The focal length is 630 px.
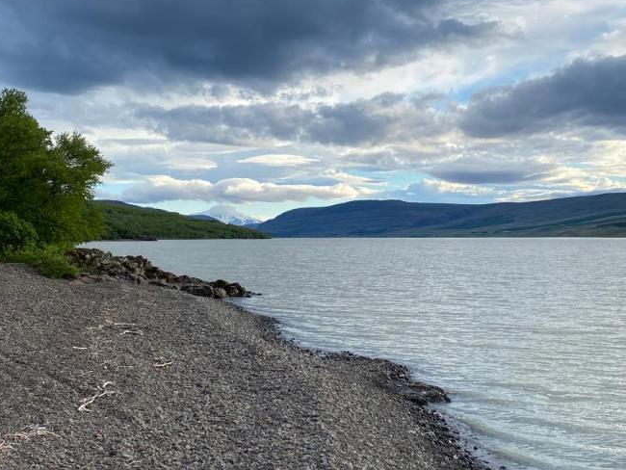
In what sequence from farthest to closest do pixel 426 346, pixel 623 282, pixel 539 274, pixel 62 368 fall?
pixel 539 274 > pixel 623 282 > pixel 426 346 > pixel 62 368

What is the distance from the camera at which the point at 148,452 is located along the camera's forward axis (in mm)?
10264

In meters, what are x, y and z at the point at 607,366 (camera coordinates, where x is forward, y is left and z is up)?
(21.48, -10.40, -4.66)

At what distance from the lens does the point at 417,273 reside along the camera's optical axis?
77464 millimetres

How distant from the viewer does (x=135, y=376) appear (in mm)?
15337

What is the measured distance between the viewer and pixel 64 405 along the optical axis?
12.1 metres

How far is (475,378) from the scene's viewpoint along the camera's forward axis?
66.6 ft

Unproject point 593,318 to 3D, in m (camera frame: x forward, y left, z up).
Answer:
(33.59, -15.49, -4.61)

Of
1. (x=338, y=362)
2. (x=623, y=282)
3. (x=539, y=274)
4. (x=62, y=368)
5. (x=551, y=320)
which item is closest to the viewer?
(x=62, y=368)

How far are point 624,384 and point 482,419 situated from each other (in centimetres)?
620

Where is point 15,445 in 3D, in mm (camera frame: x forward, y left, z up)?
(9731, 4418, -3162)

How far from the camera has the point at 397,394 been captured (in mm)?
17495

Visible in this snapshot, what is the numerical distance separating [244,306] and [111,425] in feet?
94.6

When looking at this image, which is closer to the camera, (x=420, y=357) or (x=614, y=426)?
(x=614, y=426)

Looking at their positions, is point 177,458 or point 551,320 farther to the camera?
point 551,320

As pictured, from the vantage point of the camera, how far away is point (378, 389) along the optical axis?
1789 centimetres

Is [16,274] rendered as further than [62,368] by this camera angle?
Yes

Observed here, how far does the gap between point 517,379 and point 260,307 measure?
914 inches

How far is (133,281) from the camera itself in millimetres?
40743

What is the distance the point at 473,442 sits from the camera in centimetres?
1393

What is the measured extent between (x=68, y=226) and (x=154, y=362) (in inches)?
990

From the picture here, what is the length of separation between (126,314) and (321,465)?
54.5 feet

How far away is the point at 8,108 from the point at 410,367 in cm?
5323
